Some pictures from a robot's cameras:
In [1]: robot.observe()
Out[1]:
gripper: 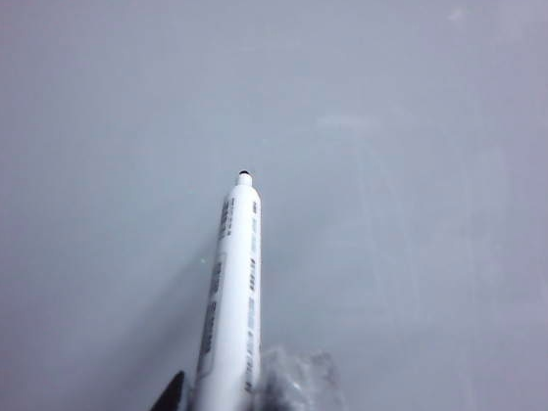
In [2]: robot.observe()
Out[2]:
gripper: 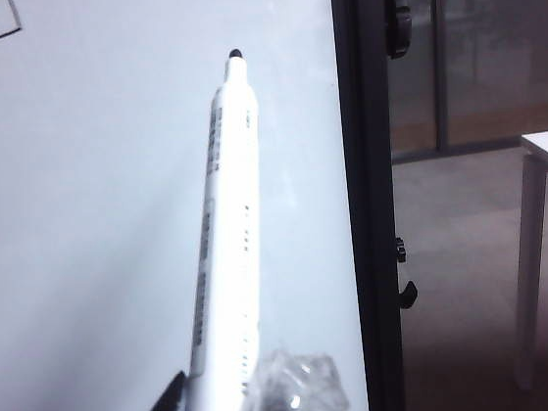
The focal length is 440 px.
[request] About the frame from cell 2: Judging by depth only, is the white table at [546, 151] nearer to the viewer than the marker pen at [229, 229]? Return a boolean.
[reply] False
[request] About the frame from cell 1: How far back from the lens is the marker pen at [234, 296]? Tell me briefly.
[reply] Around 4.5 inches.
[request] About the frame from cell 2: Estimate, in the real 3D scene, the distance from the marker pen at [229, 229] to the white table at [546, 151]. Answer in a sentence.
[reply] I get 41.8 inches.
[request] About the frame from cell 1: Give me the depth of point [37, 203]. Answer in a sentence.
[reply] I'd say 12.0 inches.
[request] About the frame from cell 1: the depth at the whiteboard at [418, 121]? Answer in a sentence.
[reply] The whiteboard at [418, 121] sits about 9.1 inches away.
